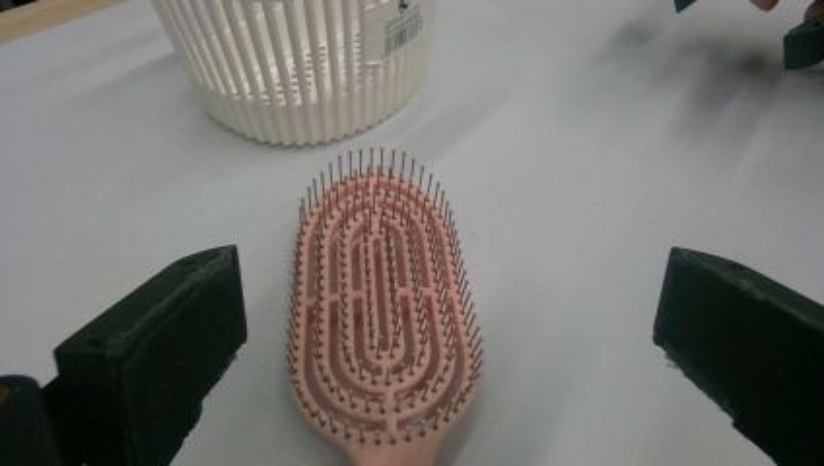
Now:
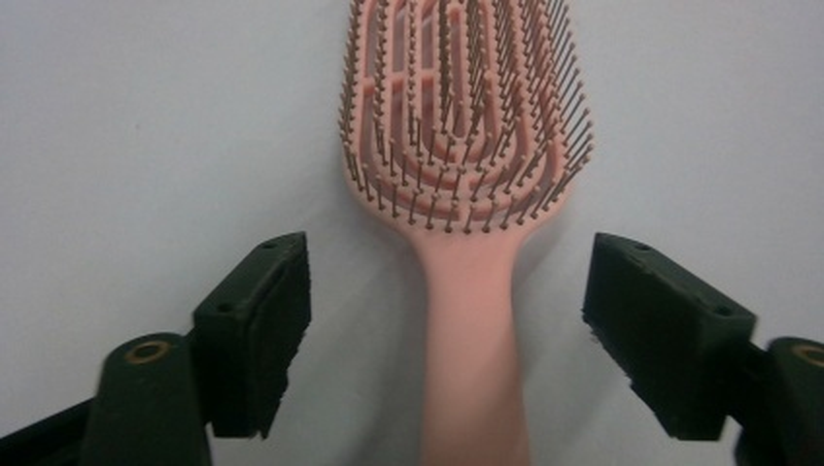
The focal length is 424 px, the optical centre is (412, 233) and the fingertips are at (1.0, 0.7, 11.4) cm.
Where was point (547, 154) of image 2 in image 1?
[455, 358]
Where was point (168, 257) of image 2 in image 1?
out of view
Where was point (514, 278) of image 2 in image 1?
out of view
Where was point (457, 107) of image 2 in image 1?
[381, 323]
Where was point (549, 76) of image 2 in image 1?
[453, 286]
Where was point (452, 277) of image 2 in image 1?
out of view
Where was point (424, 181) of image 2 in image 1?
[357, 395]
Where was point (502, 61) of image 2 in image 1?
[415, 278]
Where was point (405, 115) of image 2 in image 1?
[340, 334]
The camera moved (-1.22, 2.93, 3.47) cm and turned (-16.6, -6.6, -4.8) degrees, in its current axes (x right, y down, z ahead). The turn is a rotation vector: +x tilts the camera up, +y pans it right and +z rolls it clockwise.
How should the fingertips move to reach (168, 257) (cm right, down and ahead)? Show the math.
Match in image 1: out of view, so can't triangulate
Depth by eye ≈ 13.0 cm
Right of the camera = (x - centre x) * depth / focal length = (168 - 412) * 13.0 / 424 = -7.5 cm
Down from the camera = (y - centre y) * depth / focal length = (257 - 233) * 13.0 / 424 = 0.7 cm
From the fingertips = (right, down, depth) - fingertips = (-7.5, 0.7, 13.0) - (1.0, 0.7, 11.4) = (-8.5, 0.0, 1.6) cm
Would the fingertips close on that exact spot? no
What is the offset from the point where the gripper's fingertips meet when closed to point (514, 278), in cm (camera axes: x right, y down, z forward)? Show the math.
Match in image 1: out of view, so can't triangulate
Depth by eye ≈ 12.7 cm
Right of the camera = (x - centre x) * depth / focal length = (514 - 412) * 12.7 / 424 = 3.1 cm
Down from the camera = (y - centre y) * depth / focal length = (278 - 233) * 12.7 / 424 = 1.3 cm
From the fingertips = (right, down, depth) - fingertips = (3.1, 1.3, 12.7) - (1.0, 0.7, 11.4) = (2.1, 0.6, 1.3) cm
Would the fingertips close on that exact spot? maybe
